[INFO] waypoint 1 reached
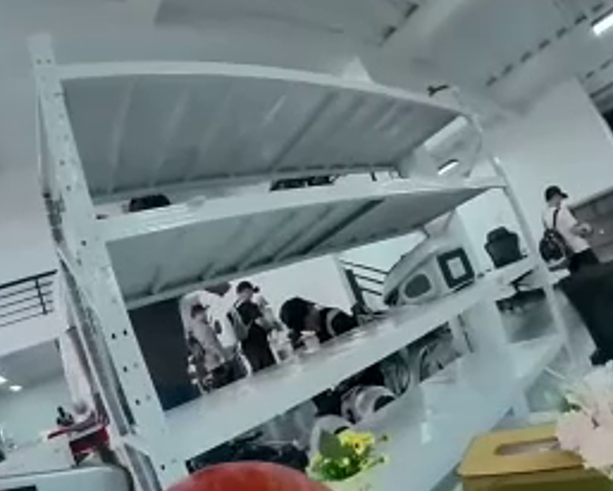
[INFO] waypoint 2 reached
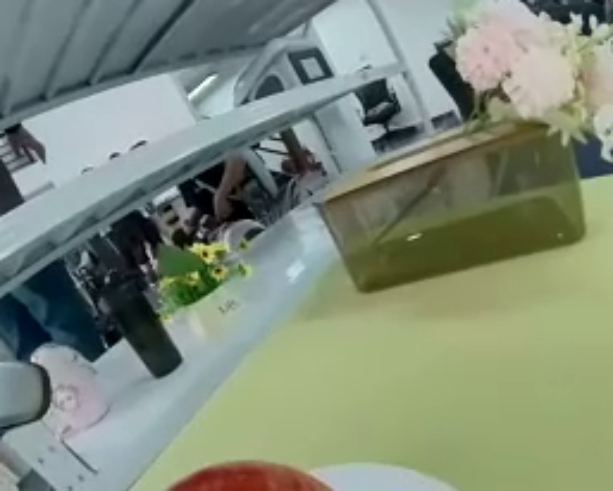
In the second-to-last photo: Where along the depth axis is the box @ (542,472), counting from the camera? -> approx. 0.35 m
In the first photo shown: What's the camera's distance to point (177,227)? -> approx. 0.71 m
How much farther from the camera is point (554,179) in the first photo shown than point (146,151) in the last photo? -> 4.16 m
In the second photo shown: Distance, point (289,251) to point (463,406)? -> approx. 0.92 m
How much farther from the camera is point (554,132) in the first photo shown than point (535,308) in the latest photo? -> 4.40 m
